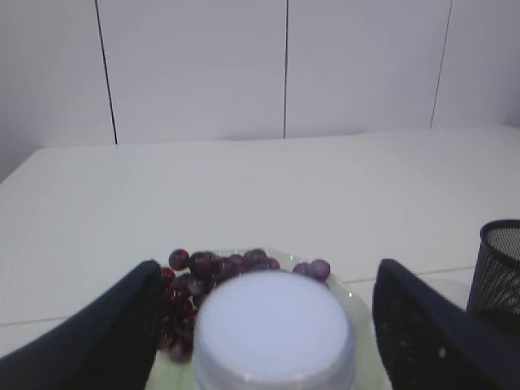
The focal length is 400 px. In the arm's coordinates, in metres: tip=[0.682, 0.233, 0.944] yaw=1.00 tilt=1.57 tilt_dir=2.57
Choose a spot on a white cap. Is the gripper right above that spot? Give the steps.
White cap: pixel (272, 330)
Where the gripper would land: below the image
Offset right in the image ≈ 0.000 m
Offset up in the image ≈ -0.032 m (measured parallel to the ground, though from here the point appears above the landing spot)
Image right, in the arm's axes = (cos(yaw), sin(yaw)) = (cos(1.00), sin(1.00)) = (0.540, 0.841)
Image up, in the arm's axes = (-sin(yaw), cos(yaw)) = (-0.841, 0.540)
Move = offset right * image right + offset up * image up = 0.000 * (0.540, 0.841) + (-0.032) * (-0.841, 0.540) = (0.027, -0.017) m
Target = tip + move = (0.682, 0.233) + (0.027, -0.017) = (0.709, 0.216) m
Distance to move = sqrt(0.027^2 + (-0.017)^2) = 0.032 m
Lined up (within 0.02 m)? 0.032 >= 0.02, so no
